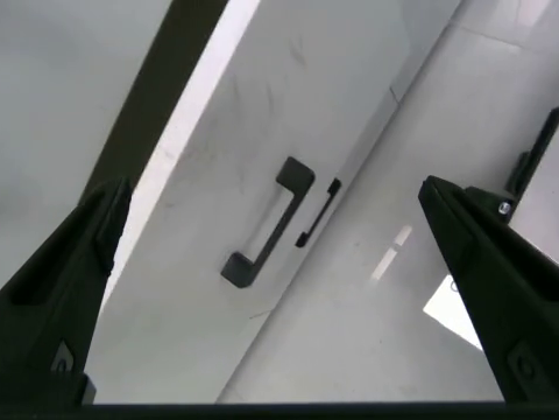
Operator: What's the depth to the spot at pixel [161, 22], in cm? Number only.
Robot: 18.8
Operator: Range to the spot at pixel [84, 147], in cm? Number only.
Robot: 18.9
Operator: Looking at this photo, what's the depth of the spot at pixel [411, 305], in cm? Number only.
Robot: 63.6
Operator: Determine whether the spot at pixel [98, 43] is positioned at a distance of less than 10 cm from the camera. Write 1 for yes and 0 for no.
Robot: 0
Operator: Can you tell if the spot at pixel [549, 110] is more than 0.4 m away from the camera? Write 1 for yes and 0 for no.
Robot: 1
